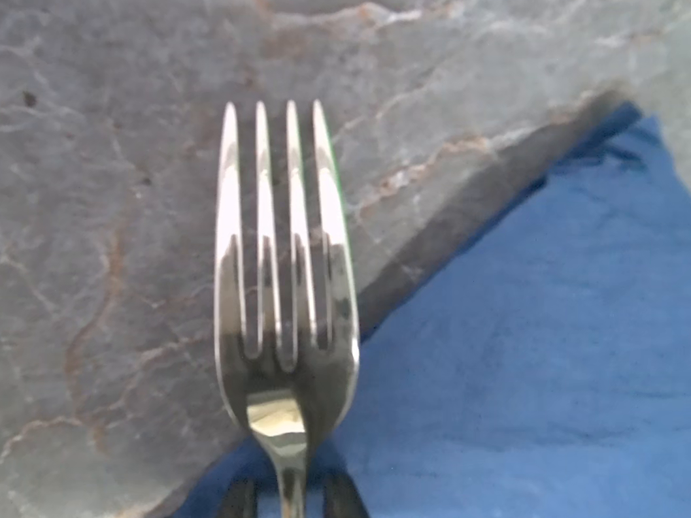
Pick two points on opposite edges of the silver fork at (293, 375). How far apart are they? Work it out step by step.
True size ≈ 2.6 cm
Edge pixels: (218, 378), (356, 374)
Size in the image = √((356 - 218)² + (378 - 374)²) = 138 px
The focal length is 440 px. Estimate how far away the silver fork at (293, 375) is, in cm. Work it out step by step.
Depth = focal length · true size / size in the image = 440 · 2.6 / 138 = 8.3 cm
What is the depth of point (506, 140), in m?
0.078
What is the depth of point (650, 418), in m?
0.092
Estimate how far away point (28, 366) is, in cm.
8.7
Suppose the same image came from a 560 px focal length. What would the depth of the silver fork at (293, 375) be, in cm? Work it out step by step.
Depth = focal length · true size / size in the image = 560 · 2.6 / 138 = 10.6 cm
